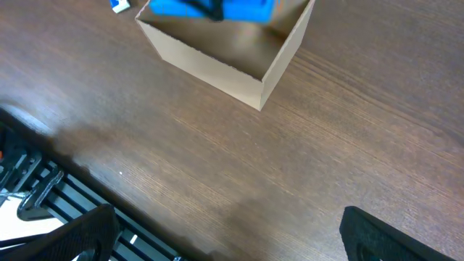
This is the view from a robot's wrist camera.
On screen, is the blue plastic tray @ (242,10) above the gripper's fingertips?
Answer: yes
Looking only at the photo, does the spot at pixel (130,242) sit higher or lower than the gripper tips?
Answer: lower
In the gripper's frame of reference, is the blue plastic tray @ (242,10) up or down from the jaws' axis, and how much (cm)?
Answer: up by 8.3 cm
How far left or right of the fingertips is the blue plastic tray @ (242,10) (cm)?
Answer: right by 1.2 cm
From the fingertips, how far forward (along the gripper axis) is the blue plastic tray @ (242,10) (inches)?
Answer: 7.8 in
